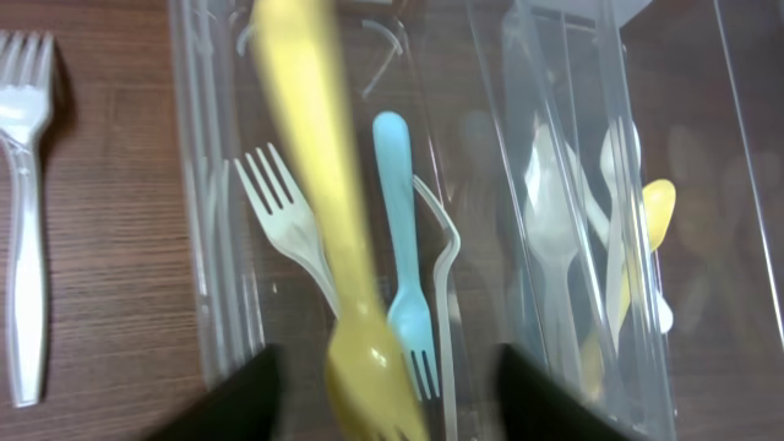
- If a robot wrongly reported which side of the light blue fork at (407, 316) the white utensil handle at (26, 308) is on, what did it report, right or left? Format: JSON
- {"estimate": "right"}
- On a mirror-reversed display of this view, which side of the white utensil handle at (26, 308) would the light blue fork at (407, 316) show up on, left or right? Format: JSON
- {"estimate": "left"}
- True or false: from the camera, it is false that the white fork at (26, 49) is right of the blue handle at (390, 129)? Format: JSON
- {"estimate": "true"}
